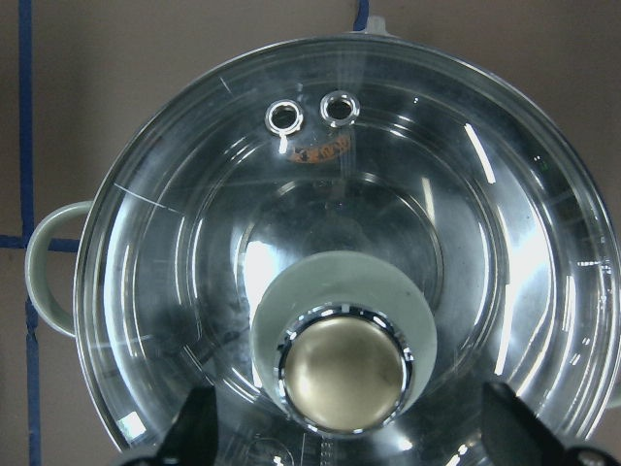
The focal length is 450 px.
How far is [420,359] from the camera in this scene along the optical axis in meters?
0.155

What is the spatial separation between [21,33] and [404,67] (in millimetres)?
296

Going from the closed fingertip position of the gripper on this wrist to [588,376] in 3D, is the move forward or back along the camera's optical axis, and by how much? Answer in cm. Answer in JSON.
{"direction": "forward", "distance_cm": 3.4}

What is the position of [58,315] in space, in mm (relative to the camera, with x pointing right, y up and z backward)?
(-128, -42, -222)

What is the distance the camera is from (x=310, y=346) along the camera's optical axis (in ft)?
0.447

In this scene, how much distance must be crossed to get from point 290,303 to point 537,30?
27.9 cm

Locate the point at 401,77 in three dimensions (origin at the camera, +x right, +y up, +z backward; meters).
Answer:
(0.037, 0.067, -0.197)

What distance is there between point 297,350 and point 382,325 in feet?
0.089

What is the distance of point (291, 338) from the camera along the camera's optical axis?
0.138 metres

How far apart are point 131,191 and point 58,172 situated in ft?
0.566

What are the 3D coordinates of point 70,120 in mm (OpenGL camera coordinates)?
(-182, 81, -331)

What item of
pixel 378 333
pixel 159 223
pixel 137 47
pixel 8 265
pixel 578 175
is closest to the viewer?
pixel 378 333

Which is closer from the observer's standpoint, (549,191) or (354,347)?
(354,347)

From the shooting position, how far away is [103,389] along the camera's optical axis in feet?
0.674

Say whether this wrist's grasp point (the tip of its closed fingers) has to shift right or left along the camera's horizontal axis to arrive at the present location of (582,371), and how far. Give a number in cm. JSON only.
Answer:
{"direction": "right", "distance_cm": 10.6}

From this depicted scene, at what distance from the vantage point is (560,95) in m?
0.313

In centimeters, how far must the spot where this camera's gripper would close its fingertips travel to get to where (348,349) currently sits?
3.4

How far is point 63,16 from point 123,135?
95 mm

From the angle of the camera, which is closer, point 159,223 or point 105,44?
point 159,223

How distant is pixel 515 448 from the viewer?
121mm

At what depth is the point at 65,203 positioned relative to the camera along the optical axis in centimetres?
33.8

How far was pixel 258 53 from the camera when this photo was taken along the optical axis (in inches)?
7.43

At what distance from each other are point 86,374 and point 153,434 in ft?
0.139

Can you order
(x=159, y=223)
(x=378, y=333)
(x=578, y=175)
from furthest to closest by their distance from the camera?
1. (x=159, y=223)
2. (x=578, y=175)
3. (x=378, y=333)

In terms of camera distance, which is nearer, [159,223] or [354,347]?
[354,347]

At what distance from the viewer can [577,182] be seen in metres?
0.187

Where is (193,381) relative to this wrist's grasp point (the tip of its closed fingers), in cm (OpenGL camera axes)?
(-7.4, -1.8, -7.1)
